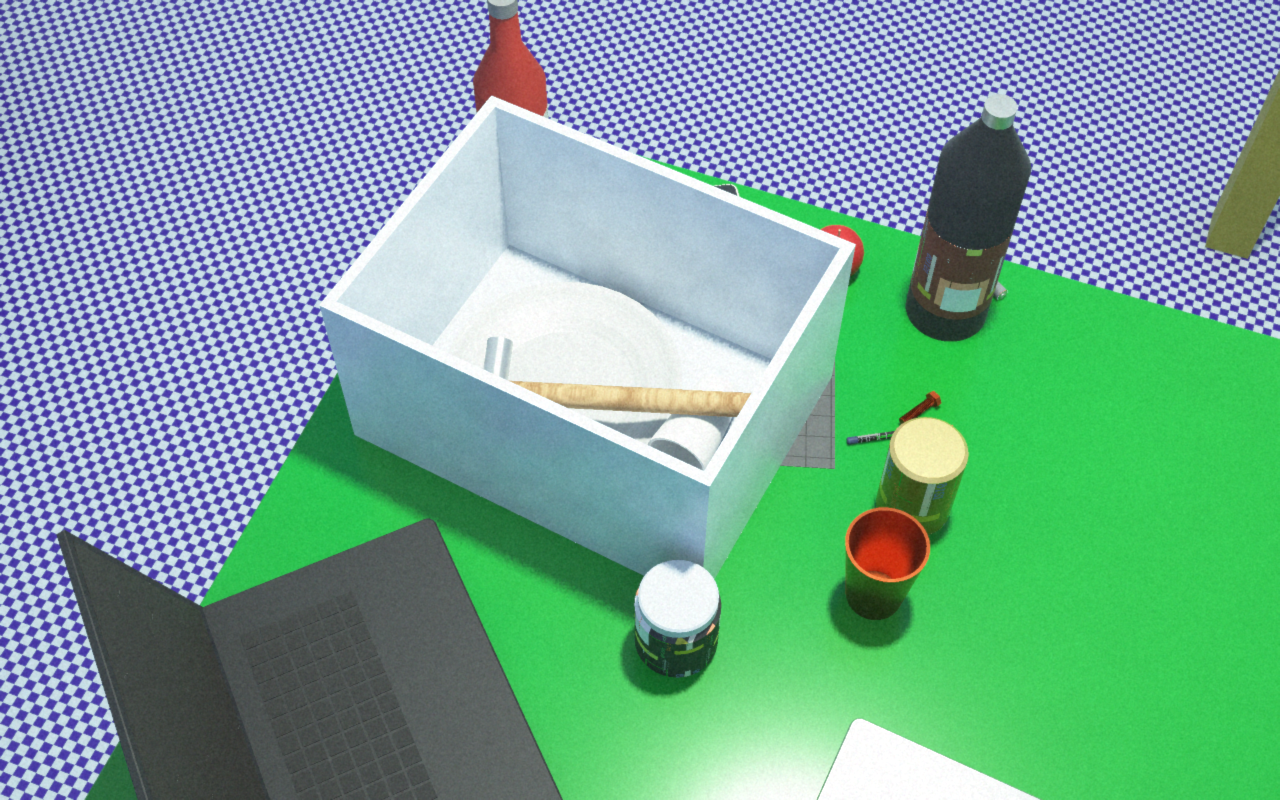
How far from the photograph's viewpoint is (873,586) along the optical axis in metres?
1.451

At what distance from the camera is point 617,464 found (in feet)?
4.602

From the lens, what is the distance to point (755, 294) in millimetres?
1616

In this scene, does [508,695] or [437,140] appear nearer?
[508,695]

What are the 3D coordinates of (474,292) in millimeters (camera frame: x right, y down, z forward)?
(-180, -117, 1737)

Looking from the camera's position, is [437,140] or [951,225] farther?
[437,140]

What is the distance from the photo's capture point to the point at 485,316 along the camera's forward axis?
5.556 ft

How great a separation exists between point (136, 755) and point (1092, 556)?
0.904 m

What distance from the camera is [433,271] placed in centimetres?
162.3

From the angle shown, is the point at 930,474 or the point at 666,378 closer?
the point at 930,474

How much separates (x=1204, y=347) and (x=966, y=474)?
31.5 centimetres

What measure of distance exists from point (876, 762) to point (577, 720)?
274 mm

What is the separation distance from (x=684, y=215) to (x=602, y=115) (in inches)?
60.98

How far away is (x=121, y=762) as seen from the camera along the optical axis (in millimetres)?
1443

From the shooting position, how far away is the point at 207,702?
4.602 ft

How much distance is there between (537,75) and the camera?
1.646 metres

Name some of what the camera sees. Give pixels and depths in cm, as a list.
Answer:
- bottle (969, 225): 155.0 cm
- cup (883, 555): 152.8 cm

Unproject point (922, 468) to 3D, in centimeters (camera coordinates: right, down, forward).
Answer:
(26.4, 6.4, 149.0)
